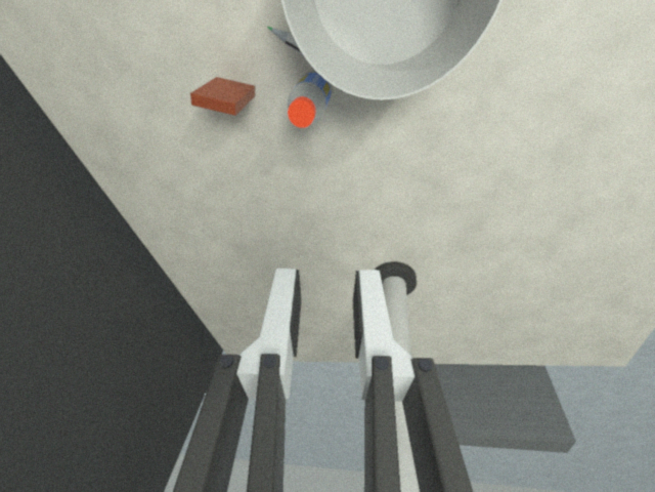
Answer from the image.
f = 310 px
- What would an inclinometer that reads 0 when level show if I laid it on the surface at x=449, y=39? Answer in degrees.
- ~88°
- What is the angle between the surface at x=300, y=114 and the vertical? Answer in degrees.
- ~90°
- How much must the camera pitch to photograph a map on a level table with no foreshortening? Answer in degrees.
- ~42°
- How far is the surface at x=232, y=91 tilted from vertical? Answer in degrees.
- ~0°
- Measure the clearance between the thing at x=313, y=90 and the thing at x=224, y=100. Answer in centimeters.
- ~6.1 cm
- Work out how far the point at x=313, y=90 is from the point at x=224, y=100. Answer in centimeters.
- ~10.9 cm
